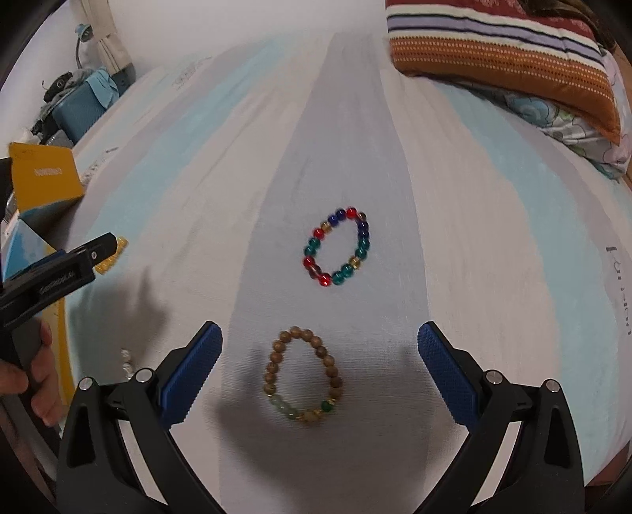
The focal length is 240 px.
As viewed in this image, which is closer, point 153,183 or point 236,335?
point 236,335

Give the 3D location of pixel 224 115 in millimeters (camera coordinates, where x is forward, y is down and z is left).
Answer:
(376, -268, 184)

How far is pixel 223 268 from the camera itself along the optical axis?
0.644 feet

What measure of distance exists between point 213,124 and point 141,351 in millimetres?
380

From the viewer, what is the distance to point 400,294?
0.582ft

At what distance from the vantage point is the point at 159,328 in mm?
170

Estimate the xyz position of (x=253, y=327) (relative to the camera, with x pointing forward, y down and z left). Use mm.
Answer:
(170, 52, 51)

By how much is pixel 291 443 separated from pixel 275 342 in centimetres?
7.4

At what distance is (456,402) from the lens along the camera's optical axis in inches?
2.61

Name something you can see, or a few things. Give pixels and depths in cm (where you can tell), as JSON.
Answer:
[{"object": "wooden-bead bracelet", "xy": [301, 375]}, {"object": "multicoloured bracelet", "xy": [339, 245]}, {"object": "striped bed", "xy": [493, 237], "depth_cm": 19.7}]

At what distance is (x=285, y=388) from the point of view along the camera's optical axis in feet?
0.485

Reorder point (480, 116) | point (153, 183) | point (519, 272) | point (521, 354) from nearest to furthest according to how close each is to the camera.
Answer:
point (521, 354) → point (519, 272) → point (153, 183) → point (480, 116)

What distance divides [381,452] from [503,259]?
0.639 ft

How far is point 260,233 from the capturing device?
214mm

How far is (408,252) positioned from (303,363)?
0.121m

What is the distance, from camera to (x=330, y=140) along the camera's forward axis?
0.957ft

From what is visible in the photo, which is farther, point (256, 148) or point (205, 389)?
point (256, 148)

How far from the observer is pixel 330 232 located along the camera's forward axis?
21.0cm
